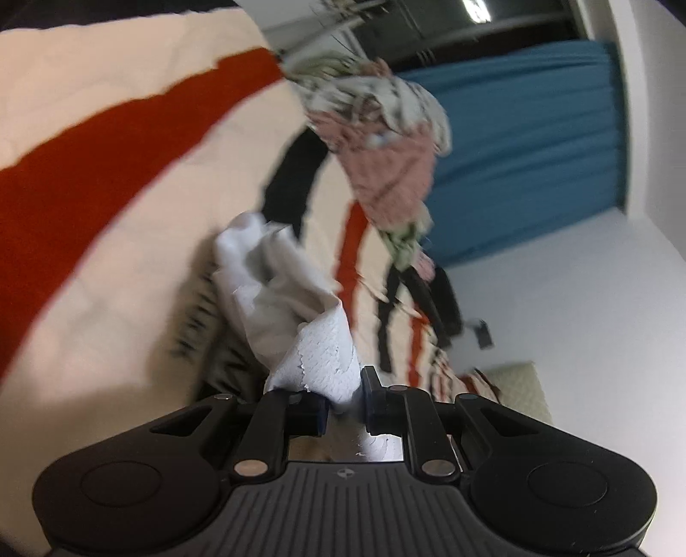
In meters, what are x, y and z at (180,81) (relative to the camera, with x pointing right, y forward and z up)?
(-0.170, 0.238, 0.224)

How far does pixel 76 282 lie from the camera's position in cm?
12.9

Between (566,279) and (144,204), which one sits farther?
(566,279)

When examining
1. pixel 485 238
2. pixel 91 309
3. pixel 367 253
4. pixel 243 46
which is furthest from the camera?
pixel 485 238

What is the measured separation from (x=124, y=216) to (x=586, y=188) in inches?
100.49

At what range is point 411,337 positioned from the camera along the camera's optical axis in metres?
0.87

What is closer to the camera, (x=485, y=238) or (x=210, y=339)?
(x=210, y=339)

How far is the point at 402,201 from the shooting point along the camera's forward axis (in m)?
1.31

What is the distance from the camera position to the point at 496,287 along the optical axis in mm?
1997

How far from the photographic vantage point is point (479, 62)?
120.8 cm

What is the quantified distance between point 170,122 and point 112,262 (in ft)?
0.50

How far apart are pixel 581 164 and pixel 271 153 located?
2.20 meters

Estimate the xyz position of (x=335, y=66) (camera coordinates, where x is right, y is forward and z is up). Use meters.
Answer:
(-0.044, 1.132, 1.027)

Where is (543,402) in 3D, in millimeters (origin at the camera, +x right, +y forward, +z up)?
(1001, 1336, -520)

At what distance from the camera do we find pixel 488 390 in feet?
4.59

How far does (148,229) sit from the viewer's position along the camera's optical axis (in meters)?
0.19

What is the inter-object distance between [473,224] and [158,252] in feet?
7.08

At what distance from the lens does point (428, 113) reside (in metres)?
1.23

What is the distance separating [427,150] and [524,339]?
3.996 ft

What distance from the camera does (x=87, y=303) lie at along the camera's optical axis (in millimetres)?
133

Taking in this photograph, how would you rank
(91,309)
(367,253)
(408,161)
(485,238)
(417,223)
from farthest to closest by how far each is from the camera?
(485,238) → (417,223) → (408,161) → (367,253) → (91,309)

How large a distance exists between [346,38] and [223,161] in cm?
144.1

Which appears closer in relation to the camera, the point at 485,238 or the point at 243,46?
the point at 243,46
